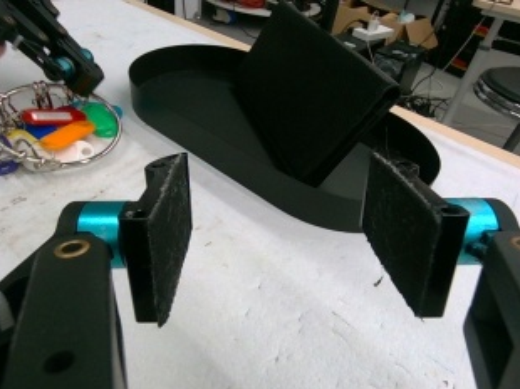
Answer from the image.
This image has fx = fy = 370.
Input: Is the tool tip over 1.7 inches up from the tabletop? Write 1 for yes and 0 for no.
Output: 1
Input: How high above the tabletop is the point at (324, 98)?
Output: 2.3 inches
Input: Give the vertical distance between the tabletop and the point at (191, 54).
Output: 0.9 inches
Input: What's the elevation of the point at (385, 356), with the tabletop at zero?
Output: 0.0 inches
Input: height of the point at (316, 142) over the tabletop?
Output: 1.3 inches
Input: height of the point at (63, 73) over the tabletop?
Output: 1.9 inches
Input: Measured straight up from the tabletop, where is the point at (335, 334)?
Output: 0.0 inches
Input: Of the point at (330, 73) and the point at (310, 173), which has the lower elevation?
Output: the point at (310, 173)
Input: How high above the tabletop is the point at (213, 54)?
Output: 1.0 inches
